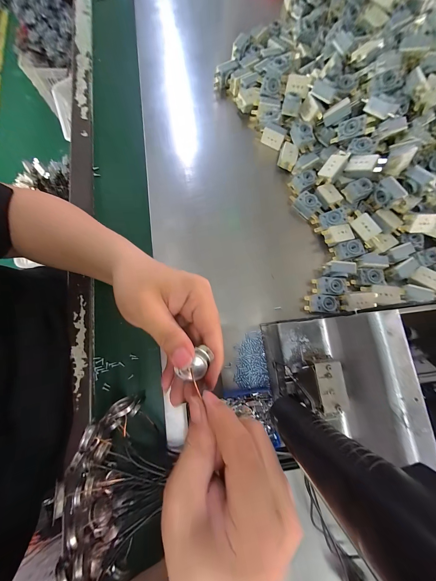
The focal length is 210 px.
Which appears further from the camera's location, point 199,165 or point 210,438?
point 199,165

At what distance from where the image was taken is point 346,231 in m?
0.319

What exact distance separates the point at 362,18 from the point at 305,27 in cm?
11.0

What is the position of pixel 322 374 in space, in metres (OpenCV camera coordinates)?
(0.098, 0.079, 0.193)

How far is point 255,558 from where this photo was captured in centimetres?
9.4

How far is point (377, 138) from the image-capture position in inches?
12.38

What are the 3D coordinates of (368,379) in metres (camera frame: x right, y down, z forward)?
(0.129, 0.076, 0.175)

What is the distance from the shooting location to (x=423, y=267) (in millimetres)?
317

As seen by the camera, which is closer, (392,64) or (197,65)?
(392,64)

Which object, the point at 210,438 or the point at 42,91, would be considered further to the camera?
the point at 42,91

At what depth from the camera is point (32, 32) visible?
909mm

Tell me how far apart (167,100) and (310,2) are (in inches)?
15.02

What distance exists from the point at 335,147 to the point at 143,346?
0.463 metres

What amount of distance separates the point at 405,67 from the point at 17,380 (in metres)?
0.805

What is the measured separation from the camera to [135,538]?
0.857ft

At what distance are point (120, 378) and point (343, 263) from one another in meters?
0.370

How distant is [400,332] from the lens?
0.532 ft

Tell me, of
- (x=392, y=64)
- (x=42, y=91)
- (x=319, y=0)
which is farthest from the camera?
(x=42, y=91)

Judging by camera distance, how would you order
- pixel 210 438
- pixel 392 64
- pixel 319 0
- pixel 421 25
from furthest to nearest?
pixel 319 0, pixel 421 25, pixel 392 64, pixel 210 438

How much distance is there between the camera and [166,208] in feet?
1.890

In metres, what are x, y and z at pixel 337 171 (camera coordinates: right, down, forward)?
(0.188, -0.188, 0.323)

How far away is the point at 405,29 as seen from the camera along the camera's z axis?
1.131 feet

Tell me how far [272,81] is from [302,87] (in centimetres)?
5.4
